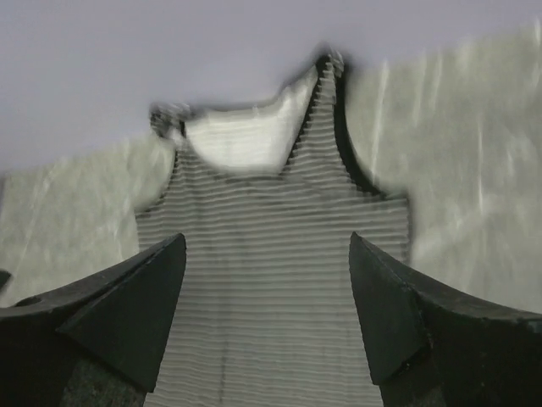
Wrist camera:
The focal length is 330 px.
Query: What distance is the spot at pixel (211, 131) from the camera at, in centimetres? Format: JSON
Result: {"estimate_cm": 51.0}
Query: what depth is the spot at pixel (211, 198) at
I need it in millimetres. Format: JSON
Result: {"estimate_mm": 486}
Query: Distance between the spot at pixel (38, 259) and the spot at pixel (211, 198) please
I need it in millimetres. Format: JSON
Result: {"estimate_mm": 380}
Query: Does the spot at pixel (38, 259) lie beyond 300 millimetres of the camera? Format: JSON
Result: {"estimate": true}
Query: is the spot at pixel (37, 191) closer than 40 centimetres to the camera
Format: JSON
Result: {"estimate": false}
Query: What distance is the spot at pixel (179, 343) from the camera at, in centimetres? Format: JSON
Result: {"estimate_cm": 45.9}
